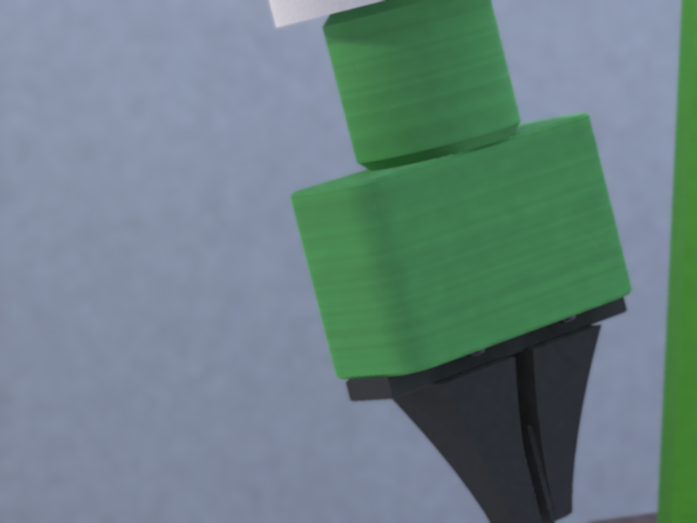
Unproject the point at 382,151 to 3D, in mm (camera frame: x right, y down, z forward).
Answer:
(9, -30, 732)

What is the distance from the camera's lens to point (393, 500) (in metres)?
4.351

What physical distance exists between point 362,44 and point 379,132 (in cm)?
2.4

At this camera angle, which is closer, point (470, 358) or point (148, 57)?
point (470, 358)

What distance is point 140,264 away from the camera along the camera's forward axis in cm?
401.6

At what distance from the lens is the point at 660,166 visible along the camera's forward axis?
460.6cm

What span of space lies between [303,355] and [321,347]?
0.034 metres

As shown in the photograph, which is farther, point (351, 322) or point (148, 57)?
point (148, 57)

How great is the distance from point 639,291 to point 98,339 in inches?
41.82

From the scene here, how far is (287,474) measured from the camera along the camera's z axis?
4221 millimetres

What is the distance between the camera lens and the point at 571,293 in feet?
2.454

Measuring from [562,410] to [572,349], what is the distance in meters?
0.017

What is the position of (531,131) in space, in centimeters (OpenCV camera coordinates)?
(5.0, -3.6, 74.4)

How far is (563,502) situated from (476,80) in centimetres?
12.2

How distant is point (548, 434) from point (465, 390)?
1.39 inches

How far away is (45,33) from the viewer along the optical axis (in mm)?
3874

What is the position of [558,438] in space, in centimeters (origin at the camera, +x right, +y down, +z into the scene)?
(5.8, 4.9, 75.7)

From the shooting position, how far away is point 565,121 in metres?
0.752

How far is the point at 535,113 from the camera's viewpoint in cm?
442.8

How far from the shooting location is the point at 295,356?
420.3 centimetres
